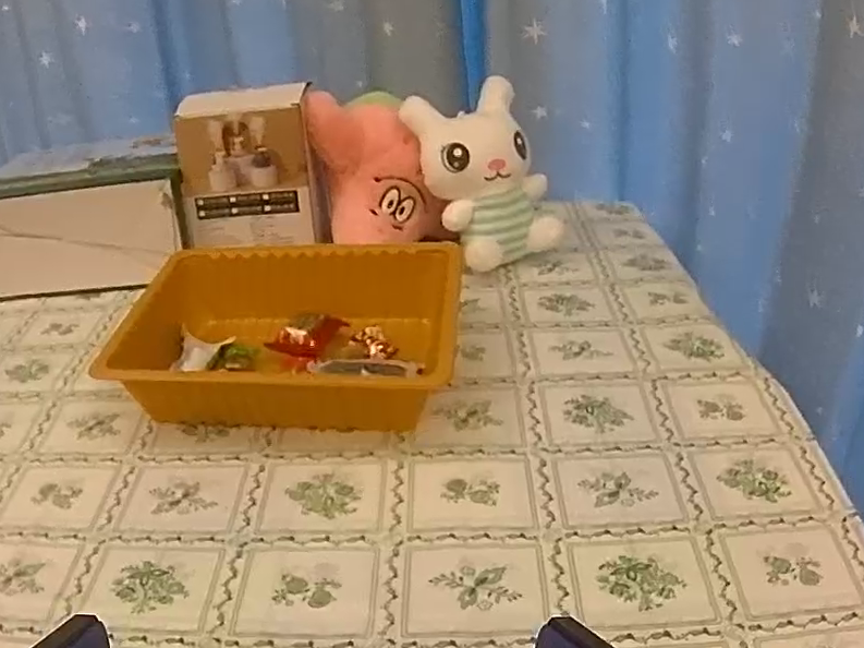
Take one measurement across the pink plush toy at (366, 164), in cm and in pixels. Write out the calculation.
Real size ~ 10.0 cm
Edges: (326, 174), (419, 153)
Size in pixels = sqrt((419 - 326)**2 + (174 - 153)**2) = 95 px
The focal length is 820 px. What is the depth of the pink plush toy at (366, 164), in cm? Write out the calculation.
Depth = focal length * real size / size in pixels = 820 * 10.0 / 95 = 86.3 cm
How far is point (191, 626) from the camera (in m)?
0.48
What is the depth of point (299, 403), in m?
0.61
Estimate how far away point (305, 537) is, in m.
0.54
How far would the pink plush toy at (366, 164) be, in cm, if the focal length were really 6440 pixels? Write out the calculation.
Depth = focal length * real size / size in pixels = 6440 * 10.0 / 95 = 677.9 cm
